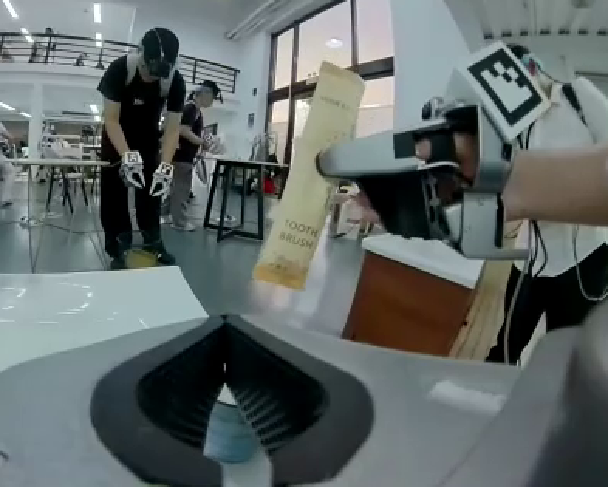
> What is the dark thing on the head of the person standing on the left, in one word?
Cap
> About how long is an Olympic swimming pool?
50 metres
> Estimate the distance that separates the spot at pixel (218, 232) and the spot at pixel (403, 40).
377 cm
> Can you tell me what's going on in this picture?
In a bright, spacious workspace, a hand-held gripper holds up a yellowish toothbrush packet while people wearing caps and similar devices on their hands work in the background.
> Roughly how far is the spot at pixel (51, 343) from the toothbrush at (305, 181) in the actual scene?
34 cm
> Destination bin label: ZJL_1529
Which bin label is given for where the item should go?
ZJL_1529
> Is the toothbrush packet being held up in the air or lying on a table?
It is being held up in the air.
